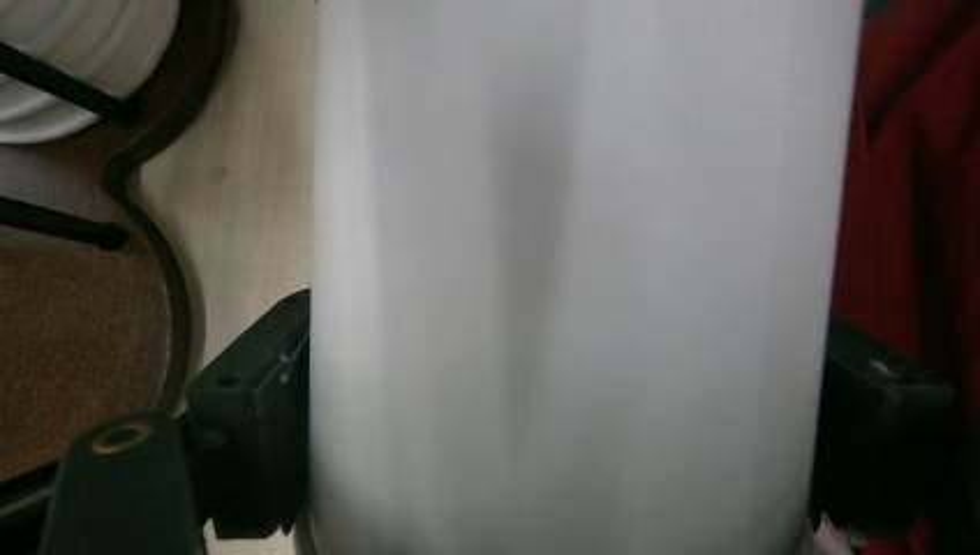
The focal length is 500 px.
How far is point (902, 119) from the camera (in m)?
0.19
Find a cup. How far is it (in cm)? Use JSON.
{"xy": [578, 232], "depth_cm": 5.0}
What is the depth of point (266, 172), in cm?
16.2
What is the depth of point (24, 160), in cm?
14.9
